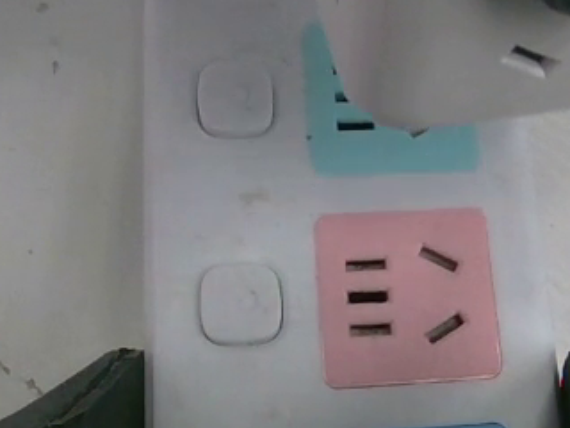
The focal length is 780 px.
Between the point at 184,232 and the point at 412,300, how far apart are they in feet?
0.14

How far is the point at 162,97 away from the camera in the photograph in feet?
0.50

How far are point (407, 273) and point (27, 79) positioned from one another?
10.2 centimetres

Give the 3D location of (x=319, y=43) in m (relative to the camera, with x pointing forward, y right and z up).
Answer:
(0.154, 0.007, 0.033)

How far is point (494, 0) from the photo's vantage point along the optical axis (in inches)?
3.56

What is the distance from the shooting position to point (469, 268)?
141 millimetres

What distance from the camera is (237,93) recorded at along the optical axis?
15.2cm

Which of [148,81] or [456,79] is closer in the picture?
[456,79]

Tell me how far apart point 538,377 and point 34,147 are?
12.0 centimetres

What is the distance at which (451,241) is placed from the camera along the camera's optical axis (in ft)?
0.47

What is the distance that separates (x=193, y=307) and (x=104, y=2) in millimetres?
91

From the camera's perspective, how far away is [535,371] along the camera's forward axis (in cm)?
13.5

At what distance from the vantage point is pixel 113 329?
6.61 inches

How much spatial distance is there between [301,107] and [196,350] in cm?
5.0

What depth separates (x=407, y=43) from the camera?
3.77 inches

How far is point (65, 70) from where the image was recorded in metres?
0.19

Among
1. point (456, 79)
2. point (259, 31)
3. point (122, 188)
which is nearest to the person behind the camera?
point (456, 79)

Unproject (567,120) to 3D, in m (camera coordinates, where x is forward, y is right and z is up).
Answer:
(0.185, 0.069, 0.023)

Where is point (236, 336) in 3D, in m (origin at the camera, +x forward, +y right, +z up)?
(0.136, -0.008, -0.021)

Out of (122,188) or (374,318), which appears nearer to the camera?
(374,318)

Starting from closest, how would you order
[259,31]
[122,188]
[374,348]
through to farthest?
[374,348] < [259,31] < [122,188]

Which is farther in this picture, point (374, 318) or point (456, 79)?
point (374, 318)
